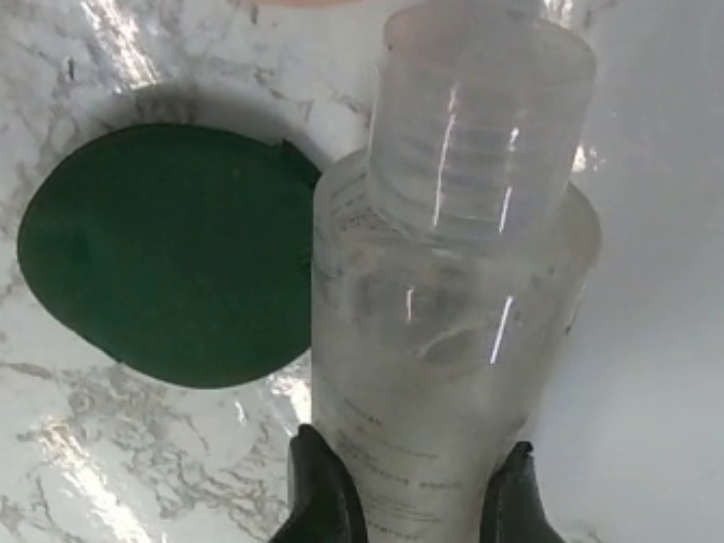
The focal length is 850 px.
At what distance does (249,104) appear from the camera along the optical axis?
13.3 cm

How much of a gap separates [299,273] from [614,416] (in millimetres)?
75

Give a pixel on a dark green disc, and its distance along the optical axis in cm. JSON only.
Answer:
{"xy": [169, 249], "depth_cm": 13.9}

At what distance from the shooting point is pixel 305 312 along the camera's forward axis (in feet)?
0.48

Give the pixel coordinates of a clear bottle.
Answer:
(450, 260)

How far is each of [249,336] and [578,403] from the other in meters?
0.07

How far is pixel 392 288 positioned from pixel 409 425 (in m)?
0.02

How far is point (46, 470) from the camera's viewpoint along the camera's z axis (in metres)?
0.18

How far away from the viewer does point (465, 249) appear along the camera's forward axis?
0.353 feet

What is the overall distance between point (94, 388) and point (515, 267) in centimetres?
9.6

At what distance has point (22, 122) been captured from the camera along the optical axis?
0.14 metres

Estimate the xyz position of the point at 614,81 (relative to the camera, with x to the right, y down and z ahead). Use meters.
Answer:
(0.039, -0.029, 0.129)

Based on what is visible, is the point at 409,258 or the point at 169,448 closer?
the point at 409,258

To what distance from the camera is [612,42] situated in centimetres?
12.6

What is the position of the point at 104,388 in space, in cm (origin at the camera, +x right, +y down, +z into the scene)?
(-5.0, 2.3, 16.9)

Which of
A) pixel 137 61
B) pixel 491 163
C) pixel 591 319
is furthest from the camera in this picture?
pixel 591 319

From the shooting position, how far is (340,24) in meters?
0.13

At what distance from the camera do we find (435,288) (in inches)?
4.27

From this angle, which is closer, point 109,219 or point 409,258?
point 409,258
